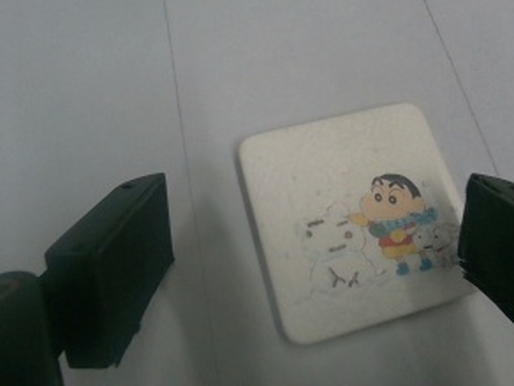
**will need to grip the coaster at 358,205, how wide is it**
around 5.7 cm

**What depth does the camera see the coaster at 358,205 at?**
around 10.5 cm

